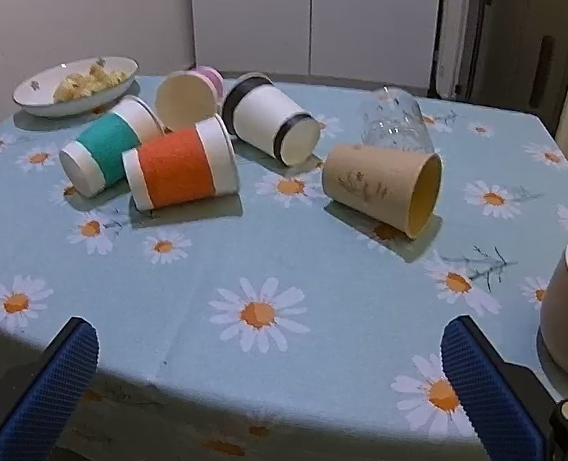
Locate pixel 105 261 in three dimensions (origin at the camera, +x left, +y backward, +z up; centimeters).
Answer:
(14.2, -32.1, -2.6)

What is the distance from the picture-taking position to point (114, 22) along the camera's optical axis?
116.4 centimetres

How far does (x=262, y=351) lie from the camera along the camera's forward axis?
0.857 feet

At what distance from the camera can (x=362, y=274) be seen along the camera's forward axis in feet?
1.036

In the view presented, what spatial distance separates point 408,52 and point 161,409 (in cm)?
164.7

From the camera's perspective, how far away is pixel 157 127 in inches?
15.66

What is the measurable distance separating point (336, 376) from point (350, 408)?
24 millimetres

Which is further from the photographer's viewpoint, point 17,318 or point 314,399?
point 17,318

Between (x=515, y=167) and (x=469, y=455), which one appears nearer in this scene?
(x=469, y=455)

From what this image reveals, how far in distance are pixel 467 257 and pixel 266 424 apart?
0.207m

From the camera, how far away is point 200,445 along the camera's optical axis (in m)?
0.276

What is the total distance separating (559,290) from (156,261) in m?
0.287

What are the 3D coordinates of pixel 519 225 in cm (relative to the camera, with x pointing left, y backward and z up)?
(-22.0, -35.9, 0.2)

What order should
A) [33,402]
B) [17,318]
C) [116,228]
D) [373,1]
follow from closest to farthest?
[33,402]
[17,318]
[116,228]
[373,1]

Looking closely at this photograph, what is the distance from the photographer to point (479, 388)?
3.55 inches

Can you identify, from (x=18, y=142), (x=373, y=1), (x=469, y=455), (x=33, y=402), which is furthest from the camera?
(x=373, y=1)

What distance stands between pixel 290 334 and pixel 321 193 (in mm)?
163

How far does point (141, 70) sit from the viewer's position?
1397mm

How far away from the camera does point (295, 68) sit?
1.699 metres

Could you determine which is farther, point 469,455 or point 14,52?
point 14,52

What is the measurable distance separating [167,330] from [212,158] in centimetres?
14.6

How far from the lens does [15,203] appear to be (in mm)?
381

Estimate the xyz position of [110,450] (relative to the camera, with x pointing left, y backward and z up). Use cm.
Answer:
(16.5, -35.4, -21.7)
